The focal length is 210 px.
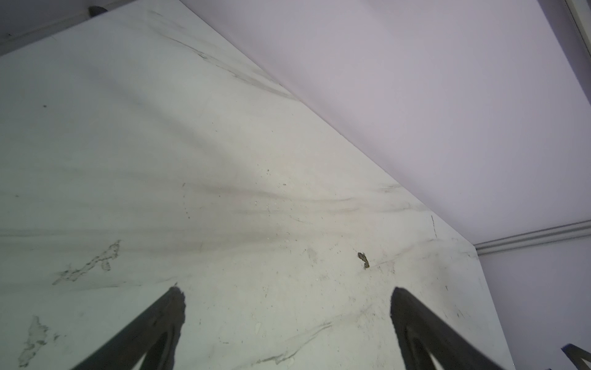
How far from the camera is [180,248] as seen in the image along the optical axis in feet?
0.743

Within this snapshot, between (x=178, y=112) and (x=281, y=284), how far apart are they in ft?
0.861

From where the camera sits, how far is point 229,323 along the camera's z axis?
0.223m

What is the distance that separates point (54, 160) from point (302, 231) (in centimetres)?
29.2

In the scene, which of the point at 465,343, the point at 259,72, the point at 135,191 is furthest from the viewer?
the point at 259,72

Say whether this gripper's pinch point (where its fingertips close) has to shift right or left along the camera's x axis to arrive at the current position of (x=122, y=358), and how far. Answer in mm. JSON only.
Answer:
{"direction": "left", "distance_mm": 49}

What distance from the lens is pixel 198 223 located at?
0.811ft

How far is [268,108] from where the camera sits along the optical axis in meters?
0.409

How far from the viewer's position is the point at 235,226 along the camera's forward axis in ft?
0.891

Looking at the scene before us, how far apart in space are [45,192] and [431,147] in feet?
2.224

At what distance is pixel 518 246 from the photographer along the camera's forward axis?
2.256 feet

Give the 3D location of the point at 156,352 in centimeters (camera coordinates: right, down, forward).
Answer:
(-5.1, 6.1, 8.0)

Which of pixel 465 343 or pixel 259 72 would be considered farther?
pixel 259 72

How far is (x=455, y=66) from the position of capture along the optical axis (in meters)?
0.396

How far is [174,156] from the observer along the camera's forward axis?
26.4 centimetres

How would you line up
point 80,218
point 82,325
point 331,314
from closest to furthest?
1. point 82,325
2. point 80,218
3. point 331,314

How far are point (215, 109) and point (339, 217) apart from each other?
279 mm

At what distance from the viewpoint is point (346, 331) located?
300 mm

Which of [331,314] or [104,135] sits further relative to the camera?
[331,314]

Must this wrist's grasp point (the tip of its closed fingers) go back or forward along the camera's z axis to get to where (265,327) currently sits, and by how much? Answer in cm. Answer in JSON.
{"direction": "forward", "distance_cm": 14.7}

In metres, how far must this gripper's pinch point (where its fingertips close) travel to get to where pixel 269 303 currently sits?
0.185

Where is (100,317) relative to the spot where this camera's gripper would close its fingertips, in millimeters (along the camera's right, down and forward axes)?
(-157, 55, 79)

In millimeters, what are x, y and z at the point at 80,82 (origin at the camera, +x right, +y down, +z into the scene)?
(-241, -107, 238)

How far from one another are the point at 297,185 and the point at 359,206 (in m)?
0.163

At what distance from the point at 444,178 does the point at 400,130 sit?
0.209 m

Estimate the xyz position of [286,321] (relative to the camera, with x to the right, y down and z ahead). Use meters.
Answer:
(-0.005, 0.161, 0.257)

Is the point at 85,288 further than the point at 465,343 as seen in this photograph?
Yes
